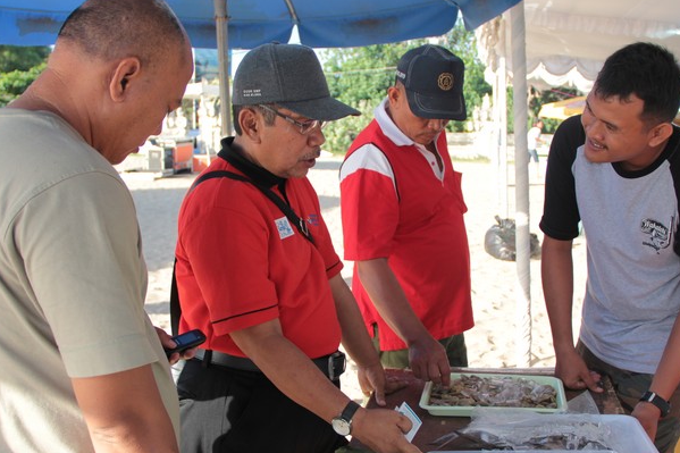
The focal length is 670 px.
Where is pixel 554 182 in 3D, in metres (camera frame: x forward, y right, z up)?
(2.15, 0.69, 0.14)

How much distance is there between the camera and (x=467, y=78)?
104 feet

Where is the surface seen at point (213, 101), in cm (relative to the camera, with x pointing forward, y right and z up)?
(2403, -447, 442)

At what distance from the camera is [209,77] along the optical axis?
36.4 meters

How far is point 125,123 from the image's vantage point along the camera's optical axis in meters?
1.20

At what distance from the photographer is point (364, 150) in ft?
7.82

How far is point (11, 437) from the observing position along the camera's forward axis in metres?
1.14

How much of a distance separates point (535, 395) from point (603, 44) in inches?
366

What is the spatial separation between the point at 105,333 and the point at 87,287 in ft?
0.24

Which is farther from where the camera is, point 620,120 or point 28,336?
point 620,120

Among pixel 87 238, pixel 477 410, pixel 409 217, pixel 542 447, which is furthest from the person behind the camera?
pixel 409 217

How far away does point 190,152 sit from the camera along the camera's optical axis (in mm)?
19814

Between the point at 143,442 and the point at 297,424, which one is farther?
the point at 297,424

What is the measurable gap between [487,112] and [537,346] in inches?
953

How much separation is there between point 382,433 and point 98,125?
87cm

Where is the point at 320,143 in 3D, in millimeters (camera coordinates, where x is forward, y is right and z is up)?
(1782, -51, 219)

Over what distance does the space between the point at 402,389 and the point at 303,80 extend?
961mm

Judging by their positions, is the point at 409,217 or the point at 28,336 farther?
the point at 409,217

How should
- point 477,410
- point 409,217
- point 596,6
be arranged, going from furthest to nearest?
1. point 596,6
2. point 409,217
3. point 477,410

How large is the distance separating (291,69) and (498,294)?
5.59m

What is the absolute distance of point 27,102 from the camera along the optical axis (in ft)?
3.75

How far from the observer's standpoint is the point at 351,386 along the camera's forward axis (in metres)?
4.54

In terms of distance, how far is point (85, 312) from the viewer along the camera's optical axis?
1014mm
